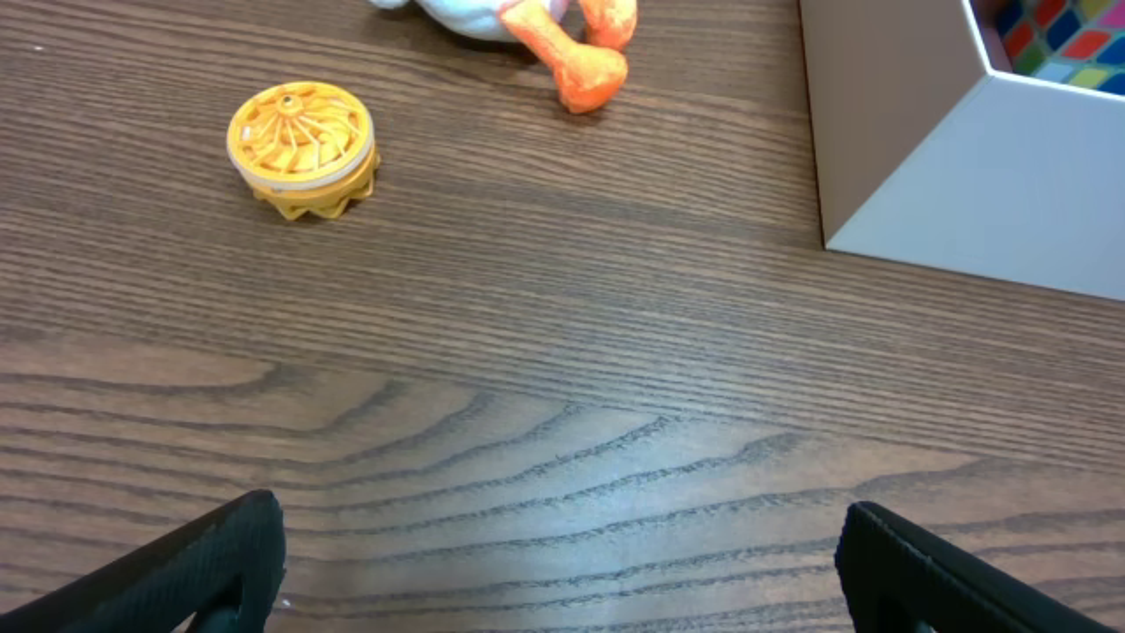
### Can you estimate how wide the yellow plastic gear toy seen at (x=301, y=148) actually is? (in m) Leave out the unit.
0.050

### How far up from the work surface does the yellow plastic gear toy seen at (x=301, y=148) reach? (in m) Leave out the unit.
0.029

